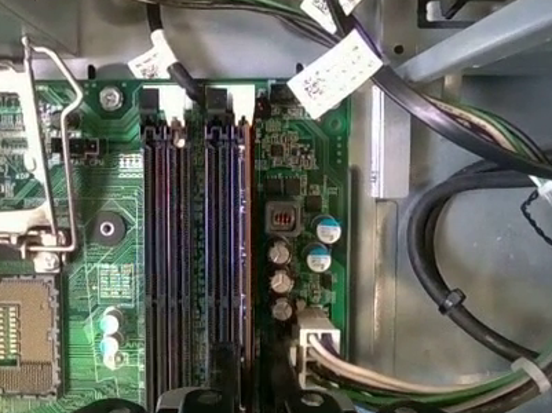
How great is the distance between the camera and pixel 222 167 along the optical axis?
164 millimetres

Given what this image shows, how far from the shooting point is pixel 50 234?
0.566ft

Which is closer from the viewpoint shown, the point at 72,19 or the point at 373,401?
the point at 373,401

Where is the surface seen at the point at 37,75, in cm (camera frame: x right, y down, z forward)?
(-8.0, -4.4, 17.4)

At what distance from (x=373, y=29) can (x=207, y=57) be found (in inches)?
2.25

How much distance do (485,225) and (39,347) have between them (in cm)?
16.2

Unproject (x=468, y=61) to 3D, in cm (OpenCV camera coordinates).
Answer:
(4.5, -3.4, 13.3)

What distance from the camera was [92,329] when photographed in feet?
0.594

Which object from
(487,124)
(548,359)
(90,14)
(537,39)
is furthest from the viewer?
(90,14)

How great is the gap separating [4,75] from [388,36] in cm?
12.3

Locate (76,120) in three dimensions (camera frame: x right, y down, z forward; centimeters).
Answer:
(-6.5, -2.8, 17.1)

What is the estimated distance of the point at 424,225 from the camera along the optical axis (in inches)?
7.71

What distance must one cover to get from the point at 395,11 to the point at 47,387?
0.173m

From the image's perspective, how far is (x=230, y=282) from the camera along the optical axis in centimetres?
17.3

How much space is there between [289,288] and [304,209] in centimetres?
2.7

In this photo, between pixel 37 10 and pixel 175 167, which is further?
pixel 175 167

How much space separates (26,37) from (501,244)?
0.173 meters

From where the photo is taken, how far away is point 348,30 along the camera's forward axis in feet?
0.493

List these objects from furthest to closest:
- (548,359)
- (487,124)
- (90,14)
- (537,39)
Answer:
(90,14), (487,124), (548,359), (537,39)

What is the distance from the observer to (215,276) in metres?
0.164

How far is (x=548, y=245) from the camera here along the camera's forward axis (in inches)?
8.06

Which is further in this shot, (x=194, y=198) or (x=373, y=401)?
(x=194, y=198)

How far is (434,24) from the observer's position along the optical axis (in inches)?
7.31
